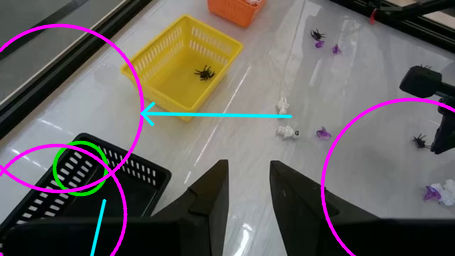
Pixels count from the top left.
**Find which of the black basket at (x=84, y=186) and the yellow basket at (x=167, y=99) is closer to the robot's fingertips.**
The yellow basket

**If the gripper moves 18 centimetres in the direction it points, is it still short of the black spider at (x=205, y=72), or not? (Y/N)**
Y

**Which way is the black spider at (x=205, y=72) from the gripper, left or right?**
Left

